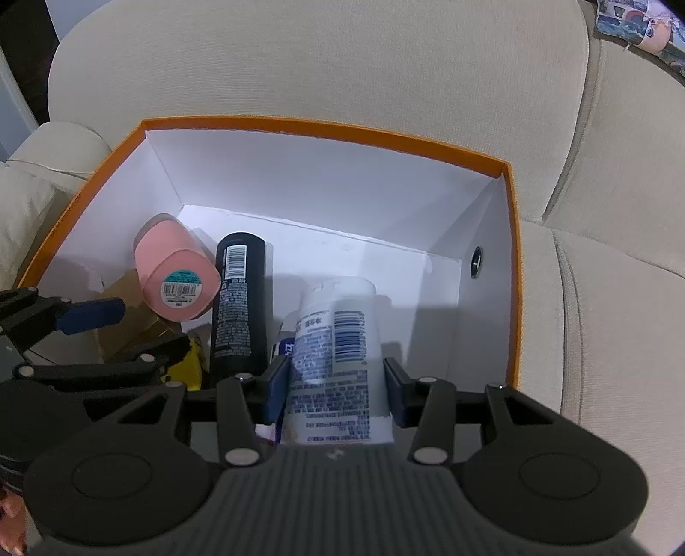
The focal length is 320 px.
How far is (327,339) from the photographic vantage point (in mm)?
129

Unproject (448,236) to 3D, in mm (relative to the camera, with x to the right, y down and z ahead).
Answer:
(81, -38, 230)

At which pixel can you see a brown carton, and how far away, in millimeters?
[129, 317], 198 millimeters

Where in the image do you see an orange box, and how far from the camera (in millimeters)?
[320,126], 187 millimeters

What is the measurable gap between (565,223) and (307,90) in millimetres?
350

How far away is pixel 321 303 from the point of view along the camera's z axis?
5.53 inches

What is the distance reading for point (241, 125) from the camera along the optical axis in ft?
0.66

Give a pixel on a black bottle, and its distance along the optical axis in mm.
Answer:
(238, 300), 222 mm

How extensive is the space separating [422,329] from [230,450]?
7.80 inches

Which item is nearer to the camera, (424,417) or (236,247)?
(424,417)

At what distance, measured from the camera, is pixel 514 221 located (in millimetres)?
144

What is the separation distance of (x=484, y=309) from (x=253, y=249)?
0.17m

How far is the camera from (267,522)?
3.9cm

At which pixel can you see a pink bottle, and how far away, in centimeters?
(176, 265), 19.8 centimeters

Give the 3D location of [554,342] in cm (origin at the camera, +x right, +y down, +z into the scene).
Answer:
(20.0, 5.1, 24.8)

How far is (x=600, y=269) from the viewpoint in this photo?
29.0cm

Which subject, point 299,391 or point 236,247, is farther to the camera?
point 236,247

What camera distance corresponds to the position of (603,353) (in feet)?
0.77

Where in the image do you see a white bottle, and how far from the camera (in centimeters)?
[338, 341], 12.8 centimeters

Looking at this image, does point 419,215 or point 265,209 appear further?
point 265,209

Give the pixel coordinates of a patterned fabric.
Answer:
(642,26)

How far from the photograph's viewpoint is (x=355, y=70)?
0.29m

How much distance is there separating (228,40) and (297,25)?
0.301ft
